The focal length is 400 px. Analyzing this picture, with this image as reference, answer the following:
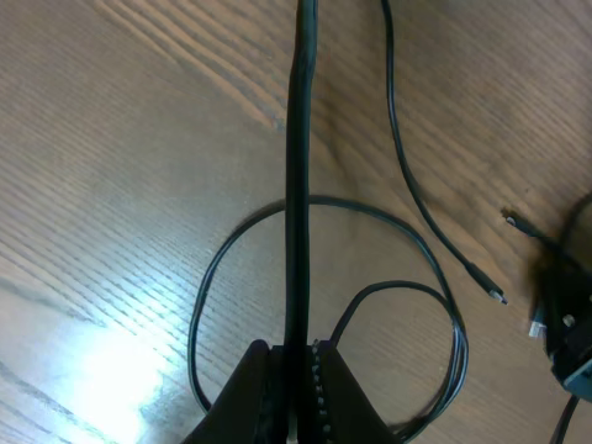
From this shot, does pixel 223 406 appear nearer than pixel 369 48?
Yes

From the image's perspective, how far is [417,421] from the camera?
31.3 centimetres

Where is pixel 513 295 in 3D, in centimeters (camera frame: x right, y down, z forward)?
(17.1, 5.8, 31.5)

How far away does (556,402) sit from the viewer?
1.069ft

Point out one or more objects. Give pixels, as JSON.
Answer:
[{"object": "black cable", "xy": [300, 185]}]

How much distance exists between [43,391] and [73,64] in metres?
0.228

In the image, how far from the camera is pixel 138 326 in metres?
0.284

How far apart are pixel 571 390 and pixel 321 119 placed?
9.09 inches

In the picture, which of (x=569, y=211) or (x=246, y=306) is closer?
(x=246, y=306)

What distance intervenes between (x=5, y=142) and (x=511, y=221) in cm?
36.8

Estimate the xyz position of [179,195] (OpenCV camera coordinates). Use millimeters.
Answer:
(-82, -19, 281)

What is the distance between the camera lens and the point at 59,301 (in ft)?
0.908

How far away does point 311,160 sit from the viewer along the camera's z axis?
0.289 meters

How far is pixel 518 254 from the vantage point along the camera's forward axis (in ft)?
1.026

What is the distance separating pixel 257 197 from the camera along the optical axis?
28.7 cm

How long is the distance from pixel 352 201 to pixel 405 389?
0.152 metres

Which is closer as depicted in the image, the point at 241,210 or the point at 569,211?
the point at 241,210

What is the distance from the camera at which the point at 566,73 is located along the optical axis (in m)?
0.307
